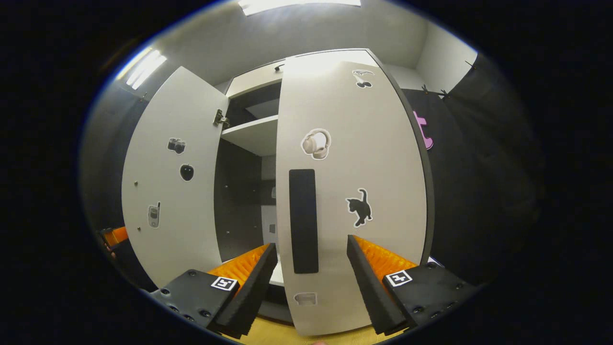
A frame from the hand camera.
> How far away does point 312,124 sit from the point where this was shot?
22.7 cm.
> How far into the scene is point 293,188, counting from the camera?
18.9 cm.
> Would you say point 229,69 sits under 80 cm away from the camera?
No.
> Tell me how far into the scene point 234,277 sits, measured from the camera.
7.2 cm.
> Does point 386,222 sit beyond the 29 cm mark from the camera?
No.
